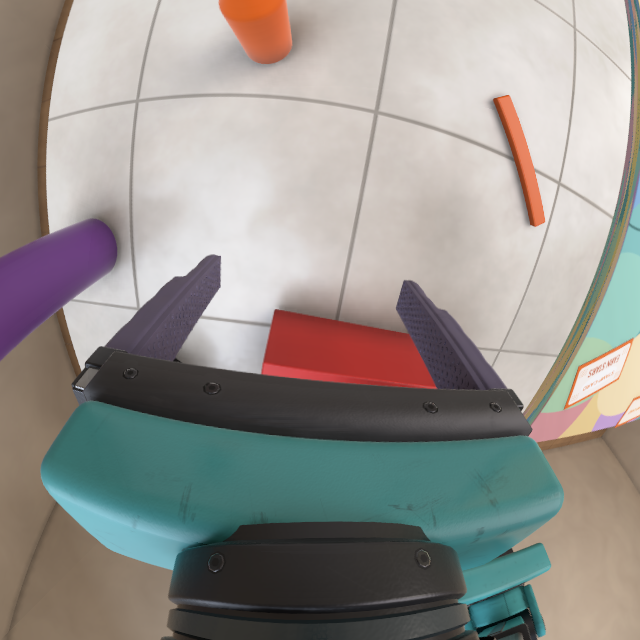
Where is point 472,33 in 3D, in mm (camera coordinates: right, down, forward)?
(144, -271, 161)

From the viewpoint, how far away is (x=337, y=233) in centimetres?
26.2

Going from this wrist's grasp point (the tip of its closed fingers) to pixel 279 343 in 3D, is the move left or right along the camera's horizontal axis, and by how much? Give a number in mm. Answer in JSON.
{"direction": "left", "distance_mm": 28}

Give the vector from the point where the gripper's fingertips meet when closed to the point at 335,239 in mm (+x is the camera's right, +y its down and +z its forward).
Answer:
(20, -47, 58)

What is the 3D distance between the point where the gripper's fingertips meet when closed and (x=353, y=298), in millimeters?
96

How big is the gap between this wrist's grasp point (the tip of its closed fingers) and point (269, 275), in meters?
0.086

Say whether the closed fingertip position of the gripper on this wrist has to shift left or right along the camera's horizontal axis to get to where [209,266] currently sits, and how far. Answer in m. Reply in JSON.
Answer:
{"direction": "left", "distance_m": 0.062}

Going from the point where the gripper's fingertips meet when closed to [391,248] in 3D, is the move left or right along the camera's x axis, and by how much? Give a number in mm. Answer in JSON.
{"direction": "right", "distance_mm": 73}

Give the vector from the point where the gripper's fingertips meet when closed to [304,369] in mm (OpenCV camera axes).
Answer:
(-6, 64, 17)

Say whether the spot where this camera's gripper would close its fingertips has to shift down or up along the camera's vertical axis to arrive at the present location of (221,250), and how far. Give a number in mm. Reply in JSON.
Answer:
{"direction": "up", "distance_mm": 39}

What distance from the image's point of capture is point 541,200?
9.19 inches

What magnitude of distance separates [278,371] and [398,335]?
0.469 feet

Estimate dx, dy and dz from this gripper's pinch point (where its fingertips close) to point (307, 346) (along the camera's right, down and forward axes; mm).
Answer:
(-5, 49, 44)

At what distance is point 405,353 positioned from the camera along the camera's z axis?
10.88 inches

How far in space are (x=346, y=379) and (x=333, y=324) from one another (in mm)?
79

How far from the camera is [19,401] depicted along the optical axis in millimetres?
809

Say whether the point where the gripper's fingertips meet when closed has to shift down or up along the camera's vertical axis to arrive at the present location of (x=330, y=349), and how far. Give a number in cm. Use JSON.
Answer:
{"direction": "down", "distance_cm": 5.2}

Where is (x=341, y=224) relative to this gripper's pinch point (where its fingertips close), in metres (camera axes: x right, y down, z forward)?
(0.025, -0.059, 0.052)

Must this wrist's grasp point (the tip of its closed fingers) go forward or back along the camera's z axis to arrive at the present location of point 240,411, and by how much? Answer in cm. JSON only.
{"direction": "back", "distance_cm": 14.1}

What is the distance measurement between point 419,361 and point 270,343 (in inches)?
5.46
